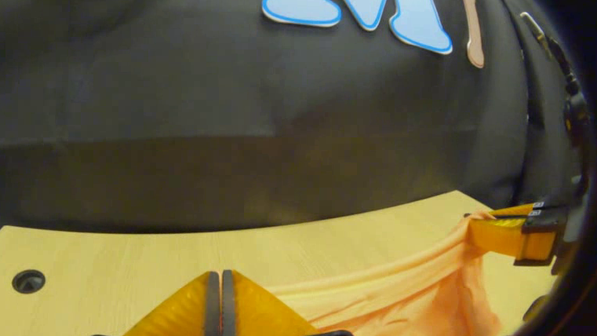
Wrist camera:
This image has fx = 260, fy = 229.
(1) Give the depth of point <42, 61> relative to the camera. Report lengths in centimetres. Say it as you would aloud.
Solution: eighteen centimetres
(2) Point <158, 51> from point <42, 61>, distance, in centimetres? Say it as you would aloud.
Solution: nineteen centimetres
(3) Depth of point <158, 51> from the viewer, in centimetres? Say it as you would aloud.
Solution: twenty-five centimetres
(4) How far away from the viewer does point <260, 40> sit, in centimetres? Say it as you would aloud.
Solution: thirty centimetres
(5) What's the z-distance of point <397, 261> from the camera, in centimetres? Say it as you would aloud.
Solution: thirty-six centimetres
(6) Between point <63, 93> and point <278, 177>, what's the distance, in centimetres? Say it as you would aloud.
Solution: thirty-five centimetres
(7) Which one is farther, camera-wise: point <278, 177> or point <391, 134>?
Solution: point <391, 134>
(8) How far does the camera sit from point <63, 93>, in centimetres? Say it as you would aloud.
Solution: twenty-one centimetres
